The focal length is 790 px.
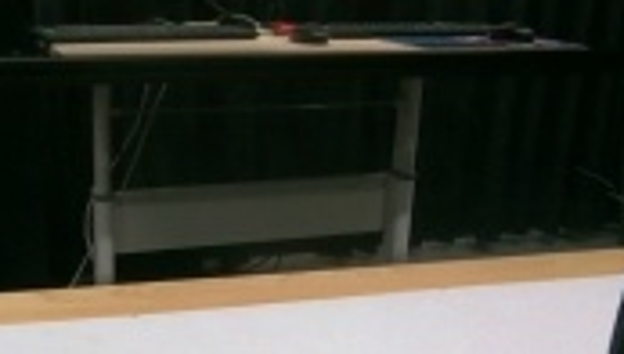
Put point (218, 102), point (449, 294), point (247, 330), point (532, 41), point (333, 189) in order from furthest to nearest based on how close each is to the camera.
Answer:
point (218, 102), point (333, 189), point (532, 41), point (449, 294), point (247, 330)

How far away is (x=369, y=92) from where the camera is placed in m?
2.395

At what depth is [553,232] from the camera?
2934 millimetres

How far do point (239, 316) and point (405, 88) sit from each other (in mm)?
1615

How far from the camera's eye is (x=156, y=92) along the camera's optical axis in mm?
2226

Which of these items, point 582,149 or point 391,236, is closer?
point 391,236

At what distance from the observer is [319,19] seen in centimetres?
213.6

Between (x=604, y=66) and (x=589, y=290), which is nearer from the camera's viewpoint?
(x=589, y=290)

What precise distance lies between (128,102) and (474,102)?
3.767 ft

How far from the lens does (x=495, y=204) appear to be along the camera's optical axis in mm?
2825

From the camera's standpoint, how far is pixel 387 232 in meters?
2.053

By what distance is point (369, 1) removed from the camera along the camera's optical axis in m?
2.176

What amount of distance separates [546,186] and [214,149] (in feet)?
4.029

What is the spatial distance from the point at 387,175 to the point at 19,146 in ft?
3.031

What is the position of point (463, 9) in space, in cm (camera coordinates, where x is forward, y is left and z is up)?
(238.0, -41.2, 46.6)

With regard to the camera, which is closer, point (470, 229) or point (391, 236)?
point (391, 236)

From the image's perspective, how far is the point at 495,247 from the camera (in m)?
2.853

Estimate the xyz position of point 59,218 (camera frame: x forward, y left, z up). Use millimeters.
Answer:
(1976, 658, -106)

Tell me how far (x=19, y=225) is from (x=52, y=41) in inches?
25.27

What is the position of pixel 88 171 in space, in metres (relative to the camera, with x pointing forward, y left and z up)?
(2.013, 0.588, 0.016)

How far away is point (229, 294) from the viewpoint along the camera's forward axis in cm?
56.3

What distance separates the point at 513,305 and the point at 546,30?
2.446 meters

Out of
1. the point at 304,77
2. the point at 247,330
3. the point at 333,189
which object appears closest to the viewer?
the point at 247,330
